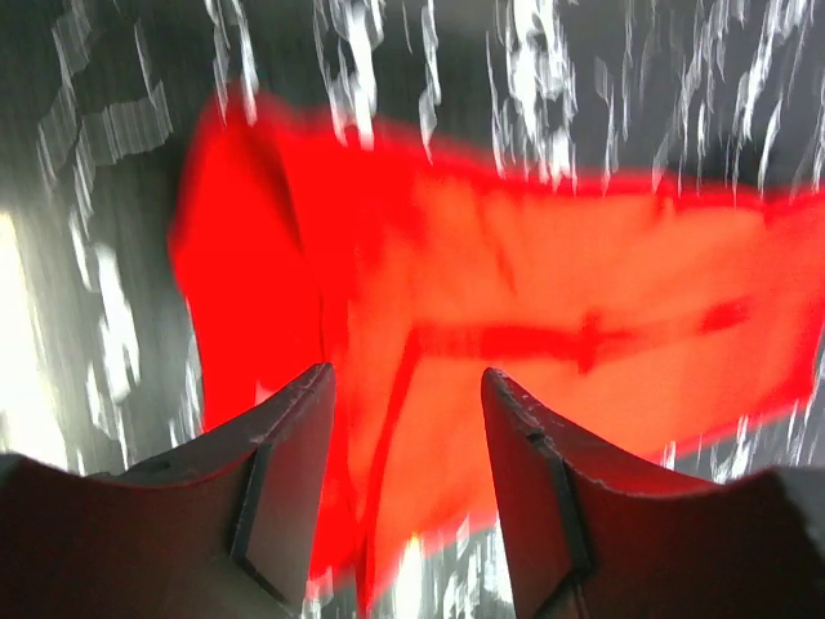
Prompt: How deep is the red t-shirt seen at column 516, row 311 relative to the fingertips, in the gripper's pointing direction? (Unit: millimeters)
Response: Around 120 millimeters.

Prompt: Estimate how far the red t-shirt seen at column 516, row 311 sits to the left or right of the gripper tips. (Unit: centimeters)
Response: 6.4 centimeters right.

